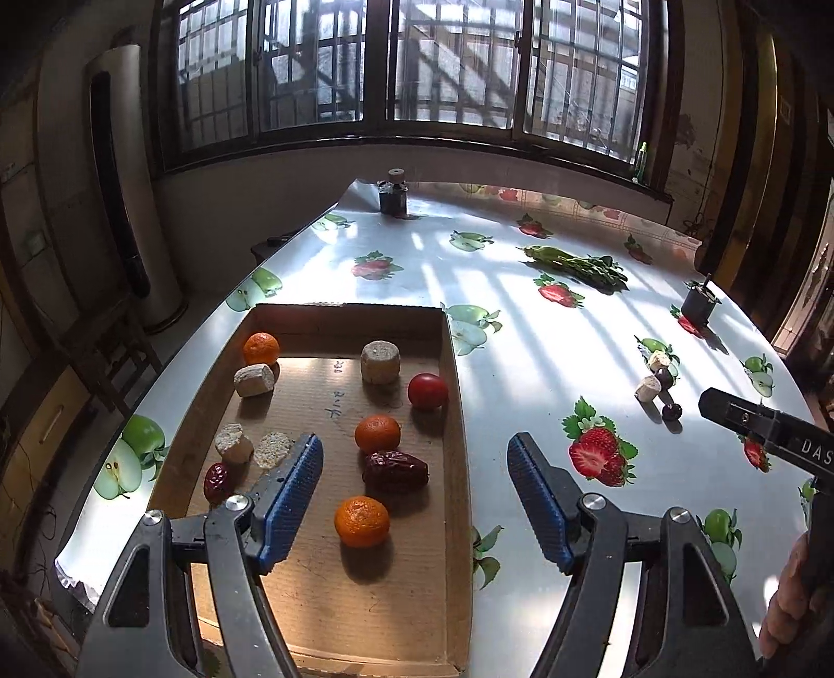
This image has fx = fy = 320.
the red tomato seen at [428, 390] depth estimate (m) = 0.245
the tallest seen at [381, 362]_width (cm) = 3.3
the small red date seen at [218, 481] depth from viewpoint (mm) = 176
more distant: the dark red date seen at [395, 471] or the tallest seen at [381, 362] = tallest
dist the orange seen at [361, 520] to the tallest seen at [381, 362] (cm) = 12.9
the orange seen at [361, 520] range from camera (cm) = 16.2
